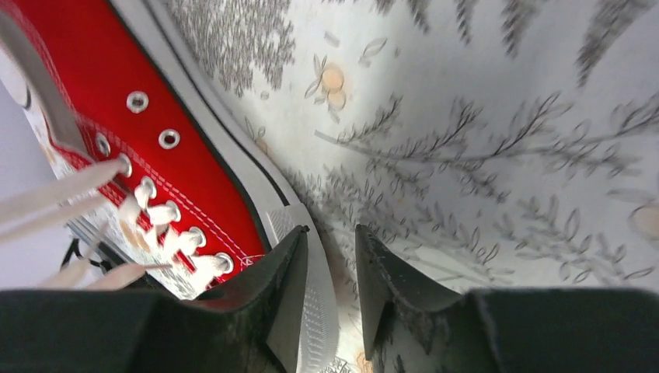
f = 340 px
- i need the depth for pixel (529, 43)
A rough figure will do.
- 3 in.
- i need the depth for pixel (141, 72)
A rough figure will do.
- 6 in.
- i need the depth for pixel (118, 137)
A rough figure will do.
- 6 in.
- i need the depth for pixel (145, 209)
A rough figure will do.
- 6 in.
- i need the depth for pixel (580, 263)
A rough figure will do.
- 4 in.
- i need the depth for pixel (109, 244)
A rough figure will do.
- 20 in.
